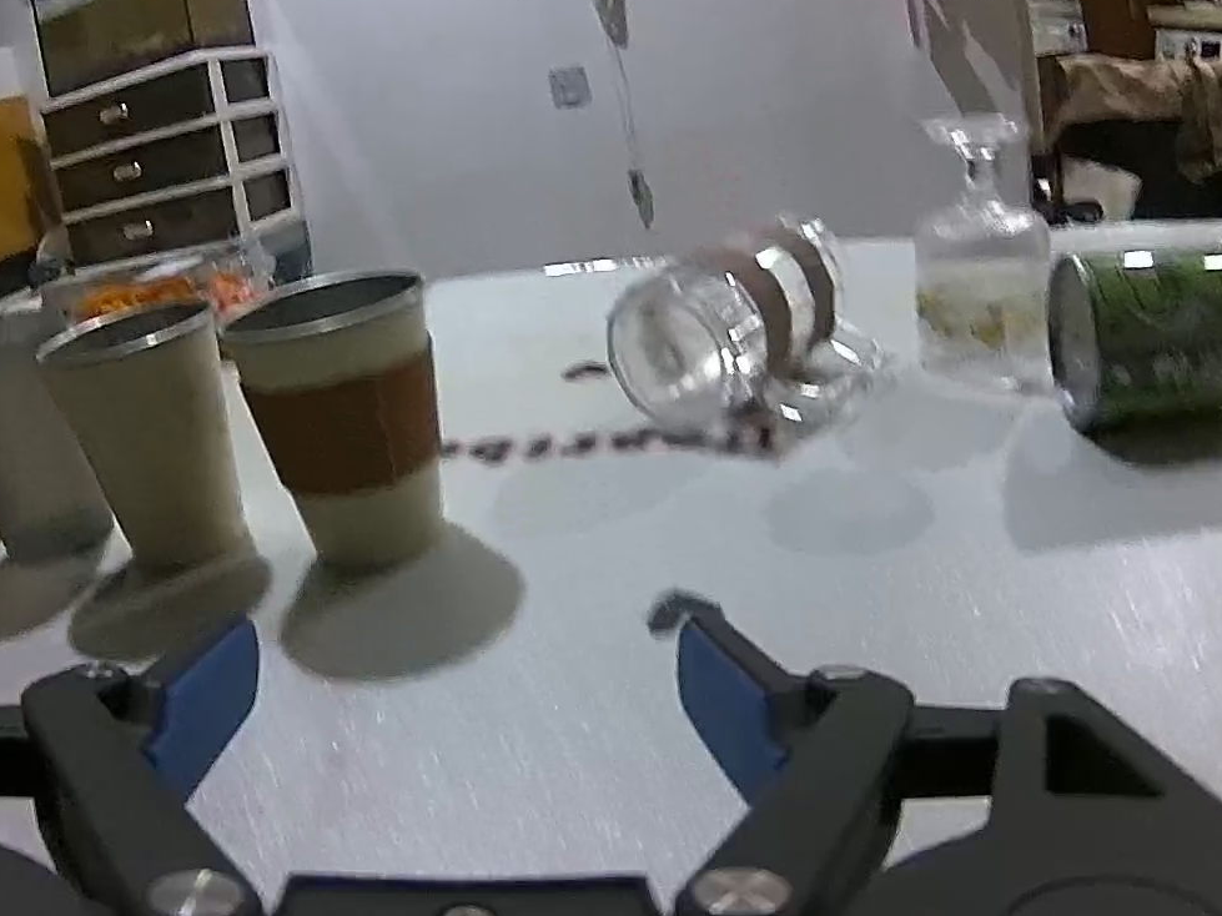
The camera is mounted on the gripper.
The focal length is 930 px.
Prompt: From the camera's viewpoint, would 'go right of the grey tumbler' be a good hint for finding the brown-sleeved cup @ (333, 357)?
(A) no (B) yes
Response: B

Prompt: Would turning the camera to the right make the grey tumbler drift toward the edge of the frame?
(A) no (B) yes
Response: B

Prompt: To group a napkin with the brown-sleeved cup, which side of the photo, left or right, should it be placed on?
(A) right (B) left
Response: B

